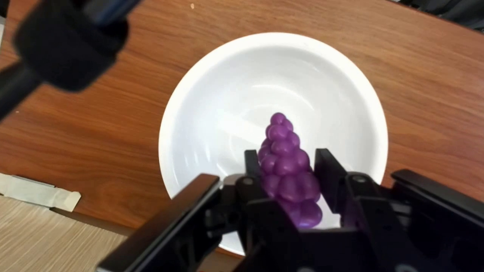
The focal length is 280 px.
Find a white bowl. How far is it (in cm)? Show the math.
Pixel: (271, 73)
Edges: (162, 119), (380, 104)
Size in pixels = √((380 − 162)² + (119 − 104)²) = 219 px
Real size ≈ 19.4 cm
Depth = focal length × real size / size in pixels = 280 × 19.4 / 219 = 24.8 cm
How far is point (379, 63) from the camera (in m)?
0.32
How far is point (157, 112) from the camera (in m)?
0.31
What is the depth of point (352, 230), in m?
0.10
